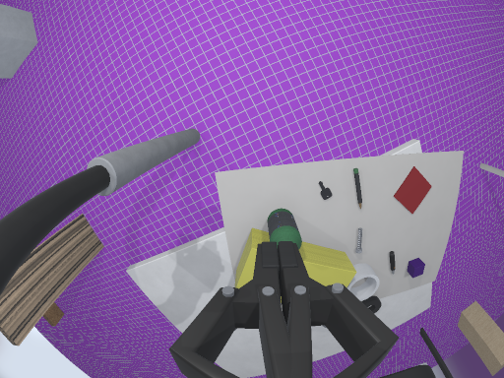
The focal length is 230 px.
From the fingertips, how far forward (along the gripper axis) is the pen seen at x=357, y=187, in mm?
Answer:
332 mm
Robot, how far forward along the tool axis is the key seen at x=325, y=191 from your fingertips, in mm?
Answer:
337 mm
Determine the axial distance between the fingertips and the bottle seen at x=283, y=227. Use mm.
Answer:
252 mm
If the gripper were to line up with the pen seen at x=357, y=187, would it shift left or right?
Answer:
Right
